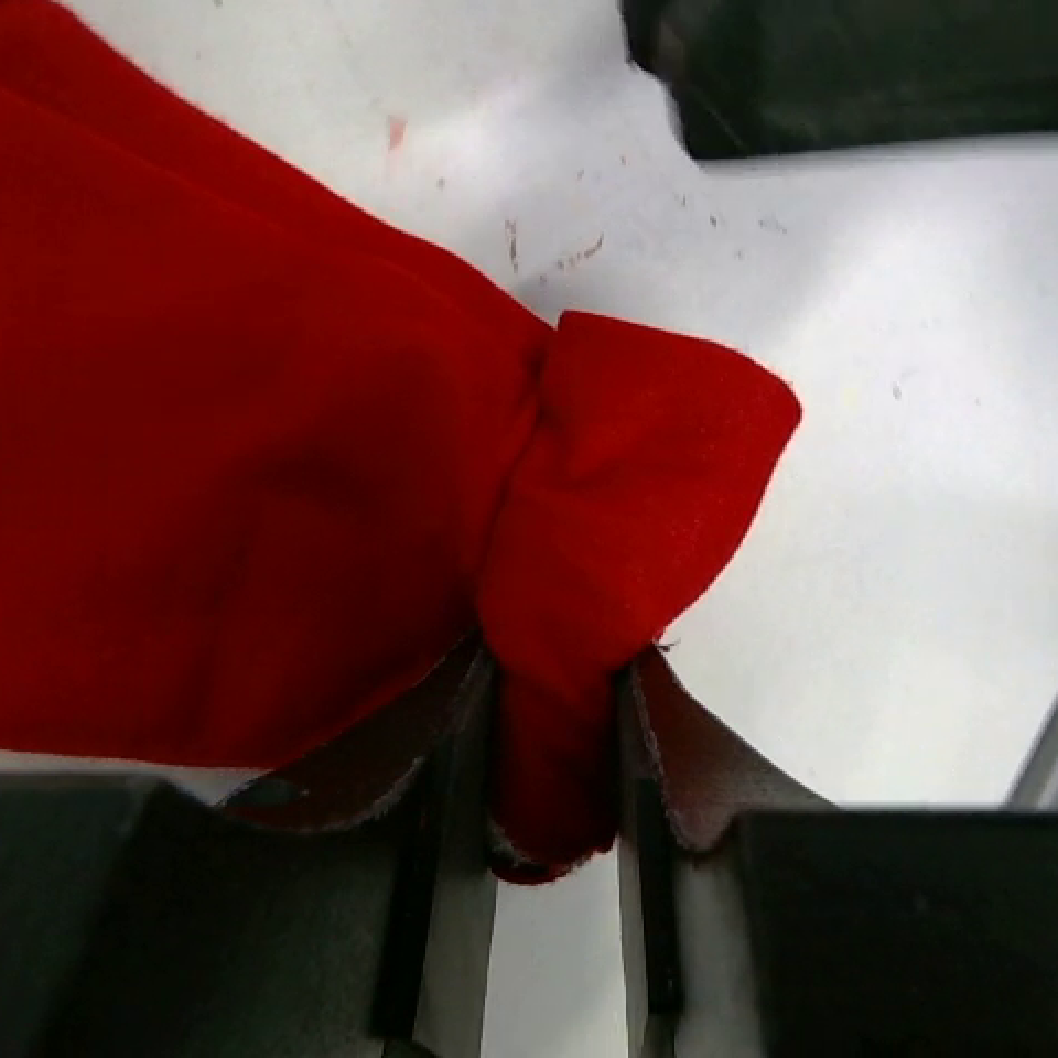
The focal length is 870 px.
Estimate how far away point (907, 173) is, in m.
0.244
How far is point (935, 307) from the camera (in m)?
0.252
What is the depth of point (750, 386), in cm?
13.6
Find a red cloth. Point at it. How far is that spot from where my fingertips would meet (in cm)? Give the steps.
Where the fingertips would meet: pixel (563, 637), depth: about 14.9 cm
Red cloth: pixel (236, 446), depth: about 11.9 cm
Forward = object depth - fingertip depth = 11.9 - 14.9 = -3.0 cm
Right of the fingertips: about -4.4 cm
Down from the fingertips: about -3.0 cm
Total distance = sqrt(forward^2 + right^2 + down^2) = sqrt((-3.0)^2 + (-4.4)^2 + (-3.0)^2) = 6.1 cm
